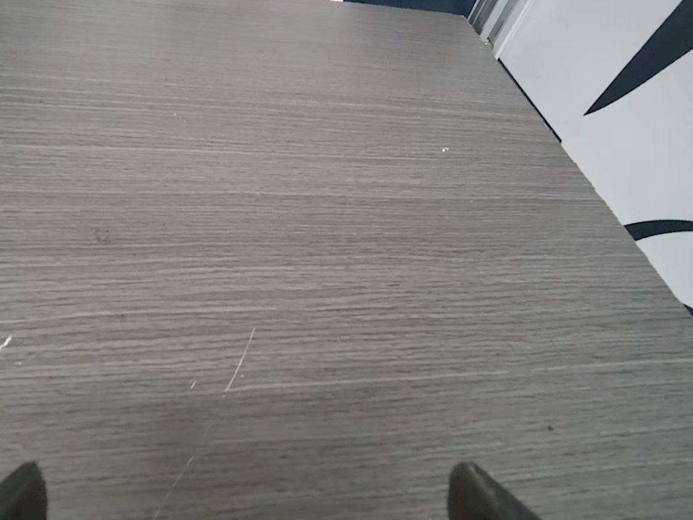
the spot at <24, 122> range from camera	8 in
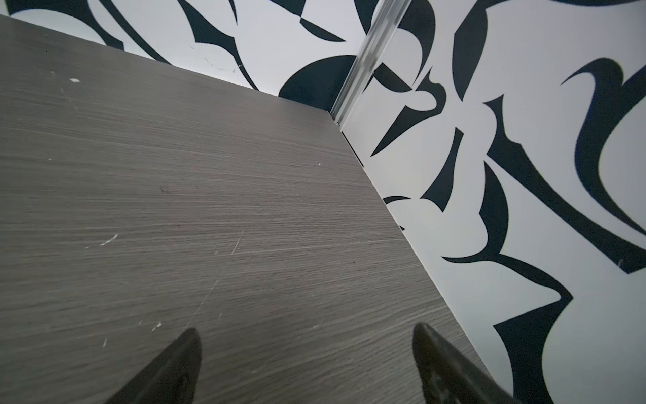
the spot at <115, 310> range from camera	6 in
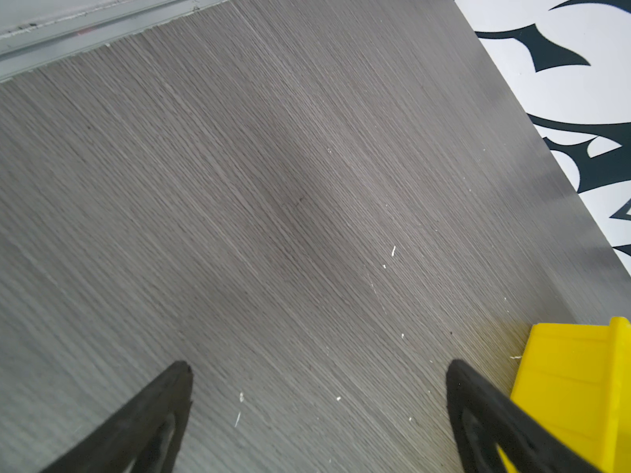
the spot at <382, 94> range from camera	11 in
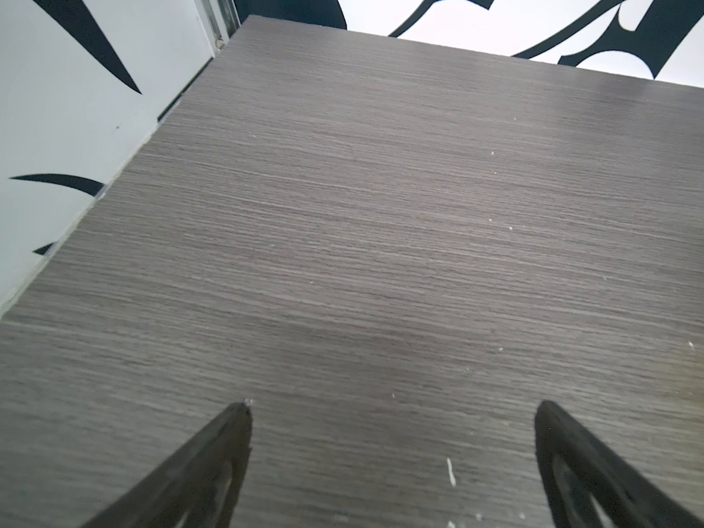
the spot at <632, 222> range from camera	8 in
